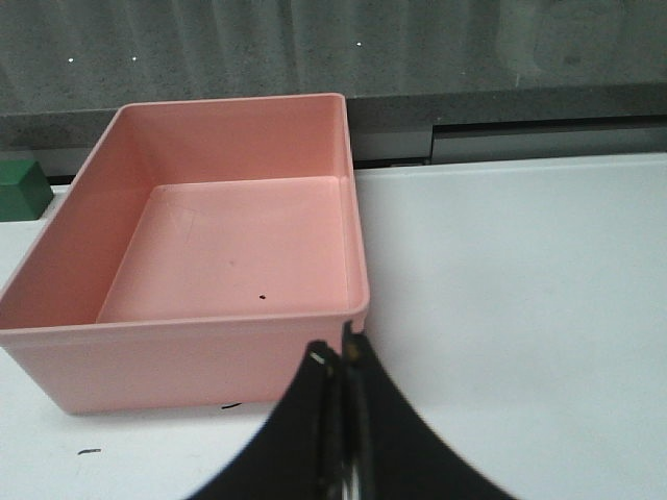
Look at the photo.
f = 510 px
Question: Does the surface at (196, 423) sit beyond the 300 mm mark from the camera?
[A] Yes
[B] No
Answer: [A] Yes

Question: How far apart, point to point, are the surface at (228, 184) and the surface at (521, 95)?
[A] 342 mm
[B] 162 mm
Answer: [A] 342 mm

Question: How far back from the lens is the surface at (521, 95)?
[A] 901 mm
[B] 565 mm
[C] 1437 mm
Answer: [B] 565 mm

